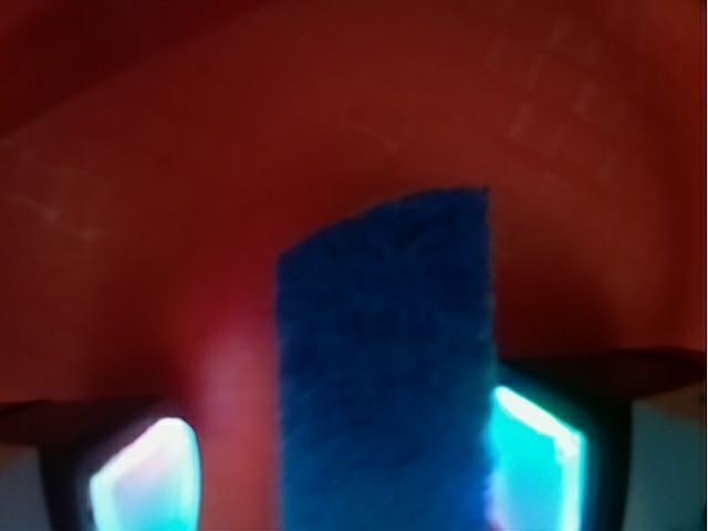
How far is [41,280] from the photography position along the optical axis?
7.0cm

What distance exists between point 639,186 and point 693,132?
18 mm

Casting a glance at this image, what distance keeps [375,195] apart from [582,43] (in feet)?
0.165

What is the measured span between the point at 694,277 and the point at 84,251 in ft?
0.420

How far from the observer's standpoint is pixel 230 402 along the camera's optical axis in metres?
0.074

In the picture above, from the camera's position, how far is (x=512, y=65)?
0.216 feet

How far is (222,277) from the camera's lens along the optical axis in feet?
0.230

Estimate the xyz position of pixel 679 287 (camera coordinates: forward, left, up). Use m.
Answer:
(0.072, -0.075, -0.004)

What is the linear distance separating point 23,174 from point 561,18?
10.9cm

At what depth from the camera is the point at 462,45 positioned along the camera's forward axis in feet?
0.214

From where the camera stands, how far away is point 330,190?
0.068 meters

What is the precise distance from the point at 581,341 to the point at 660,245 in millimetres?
26

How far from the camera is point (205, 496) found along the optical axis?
7.6 centimetres

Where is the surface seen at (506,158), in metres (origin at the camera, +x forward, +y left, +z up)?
(0.068, -0.032, 0.021)

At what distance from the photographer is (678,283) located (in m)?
0.072

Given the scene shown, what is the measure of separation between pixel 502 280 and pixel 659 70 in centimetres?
5.4

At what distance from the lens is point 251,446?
7.5 centimetres

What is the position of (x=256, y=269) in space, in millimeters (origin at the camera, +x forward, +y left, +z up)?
(70, 15, 0)
